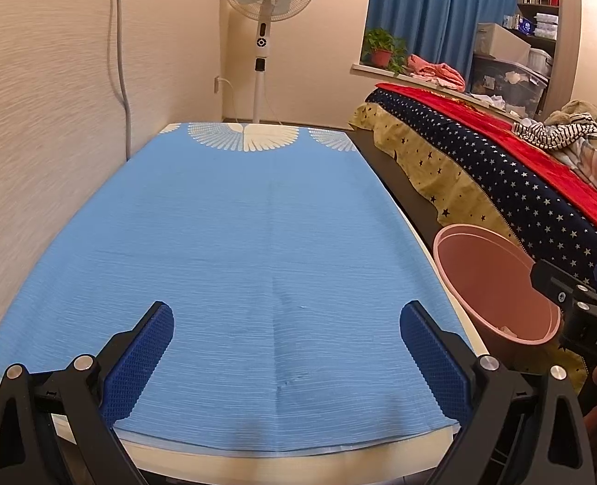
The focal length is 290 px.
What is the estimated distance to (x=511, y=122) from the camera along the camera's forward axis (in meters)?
1.652

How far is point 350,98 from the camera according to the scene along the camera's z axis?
156.3cm

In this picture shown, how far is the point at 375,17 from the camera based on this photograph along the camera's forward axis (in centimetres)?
168.0

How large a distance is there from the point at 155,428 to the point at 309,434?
10.7cm

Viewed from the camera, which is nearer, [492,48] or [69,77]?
[69,77]

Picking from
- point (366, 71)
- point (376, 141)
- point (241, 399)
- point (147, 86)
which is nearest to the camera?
point (241, 399)

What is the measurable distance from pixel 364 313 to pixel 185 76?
2.656 ft

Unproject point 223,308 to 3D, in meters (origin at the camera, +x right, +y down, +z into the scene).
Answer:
(-0.067, 0.060, 0.246)

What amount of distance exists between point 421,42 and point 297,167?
225.9 cm

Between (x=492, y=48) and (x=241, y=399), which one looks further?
(x=492, y=48)

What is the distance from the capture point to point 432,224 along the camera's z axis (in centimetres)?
73.4

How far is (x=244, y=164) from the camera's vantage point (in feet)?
1.612

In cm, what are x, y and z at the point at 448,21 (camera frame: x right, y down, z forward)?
(134.6, -188.3, 165.7)

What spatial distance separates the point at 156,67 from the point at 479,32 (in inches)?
106.51

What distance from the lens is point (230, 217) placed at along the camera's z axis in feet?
1.176

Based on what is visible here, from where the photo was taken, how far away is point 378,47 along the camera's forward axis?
4.964 feet

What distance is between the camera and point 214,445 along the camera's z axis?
0.149m

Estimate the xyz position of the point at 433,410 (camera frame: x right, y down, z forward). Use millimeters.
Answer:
(110, 138, 184)

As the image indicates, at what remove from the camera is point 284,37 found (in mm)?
1274

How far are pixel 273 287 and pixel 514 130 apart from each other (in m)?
1.097

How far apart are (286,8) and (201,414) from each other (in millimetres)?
1464

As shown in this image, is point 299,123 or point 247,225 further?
point 299,123

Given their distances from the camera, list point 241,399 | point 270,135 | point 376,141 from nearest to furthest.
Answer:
point 241,399
point 270,135
point 376,141
